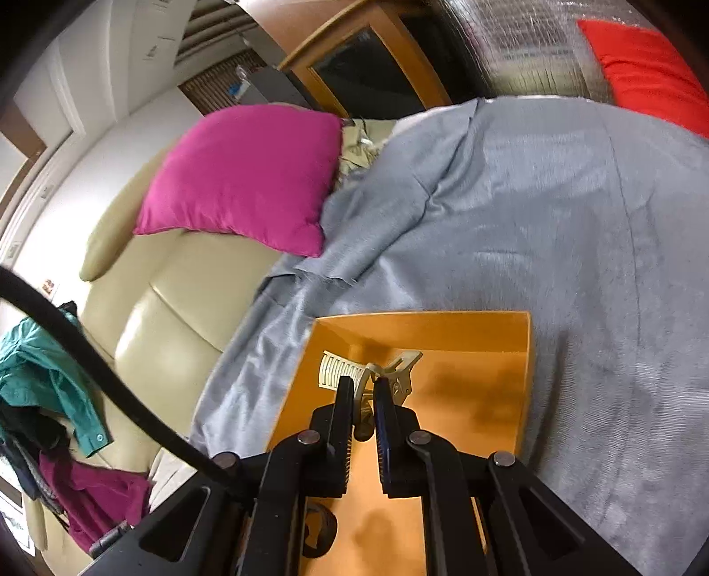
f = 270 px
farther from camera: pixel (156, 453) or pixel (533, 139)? pixel (156, 453)
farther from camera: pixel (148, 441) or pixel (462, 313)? pixel (148, 441)
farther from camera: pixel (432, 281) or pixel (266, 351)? pixel (266, 351)
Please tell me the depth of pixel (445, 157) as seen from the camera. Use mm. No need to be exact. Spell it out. four hundred three millimetres
